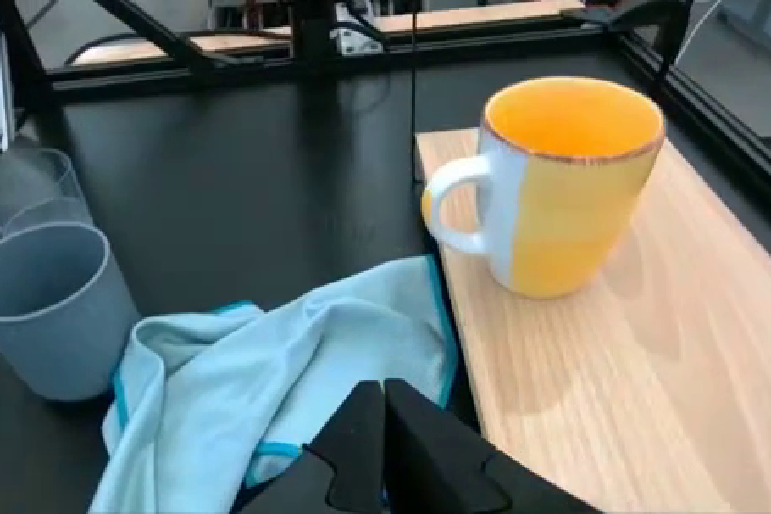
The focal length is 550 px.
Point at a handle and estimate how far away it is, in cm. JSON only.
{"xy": [465, 170], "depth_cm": 27.6}
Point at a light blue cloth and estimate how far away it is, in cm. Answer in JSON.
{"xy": [234, 379], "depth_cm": 33.3}
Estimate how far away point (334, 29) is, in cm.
65.3
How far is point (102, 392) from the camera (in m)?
0.35
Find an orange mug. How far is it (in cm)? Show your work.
Pixel: (573, 129)
Edge pixels: (488, 262), (610, 83)
Size in the image = √((610 − 488)² + (262 − 83)²) = 217 px
True size ≈ 11.1 cm
Depth = focal length × true size / size in the image = 550 × 11.1 / 217 = 28.1 cm
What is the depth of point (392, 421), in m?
0.09
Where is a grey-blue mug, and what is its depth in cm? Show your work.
Pixel: (24, 290)
Edge pixels: (9, 237), (97, 394)
Size in the image = √((97 − 9)² + (394 − 237)²) = 180 px
True size ≈ 11.1 cm
Depth = focal length × true size / size in the image = 550 × 11.1 / 180 = 33.9 cm
